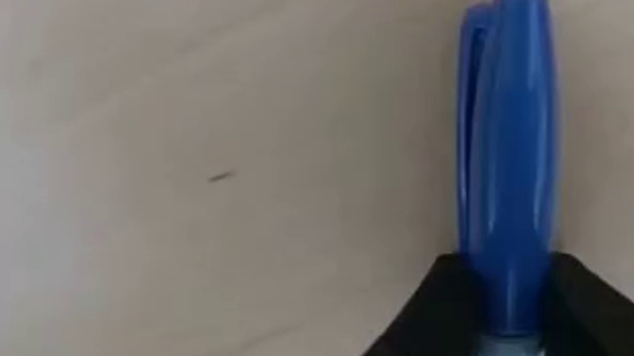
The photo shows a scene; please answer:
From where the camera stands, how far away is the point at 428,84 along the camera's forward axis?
11.2 centimetres

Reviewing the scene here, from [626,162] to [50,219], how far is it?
0.345 feet

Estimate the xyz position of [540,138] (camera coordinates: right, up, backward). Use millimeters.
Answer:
(32, 6, -91)

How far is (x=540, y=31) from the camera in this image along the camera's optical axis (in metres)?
0.090

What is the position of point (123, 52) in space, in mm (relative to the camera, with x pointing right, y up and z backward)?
(-31, 21, -117)

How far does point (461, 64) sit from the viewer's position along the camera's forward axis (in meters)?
0.101

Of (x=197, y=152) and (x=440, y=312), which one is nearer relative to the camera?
(x=440, y=312)

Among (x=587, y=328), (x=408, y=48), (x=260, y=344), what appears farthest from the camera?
(x=260, y=344)

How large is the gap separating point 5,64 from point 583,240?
106 mm

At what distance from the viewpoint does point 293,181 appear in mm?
121

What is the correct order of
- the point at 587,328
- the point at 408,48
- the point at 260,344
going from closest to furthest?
the point at 587,328 < the point at 408,48 < the point at 260,344

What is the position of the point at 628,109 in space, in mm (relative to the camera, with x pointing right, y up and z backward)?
(55, 12, -110)

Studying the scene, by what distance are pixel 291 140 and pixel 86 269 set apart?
4.6 cm

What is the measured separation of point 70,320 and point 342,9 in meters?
0.079

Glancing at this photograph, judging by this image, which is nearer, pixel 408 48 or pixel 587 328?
pixel 587 328

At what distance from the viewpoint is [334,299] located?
0.129 meters

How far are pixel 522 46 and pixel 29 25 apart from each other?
0.080 metres

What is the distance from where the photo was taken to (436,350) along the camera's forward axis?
6.9 centimetres

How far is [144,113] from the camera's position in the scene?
0.120 meters

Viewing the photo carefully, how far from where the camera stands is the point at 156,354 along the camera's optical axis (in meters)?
0.137

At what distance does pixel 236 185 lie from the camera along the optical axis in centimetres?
12.3

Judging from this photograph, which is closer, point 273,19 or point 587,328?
point 587,328

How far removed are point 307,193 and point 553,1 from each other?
0.055m
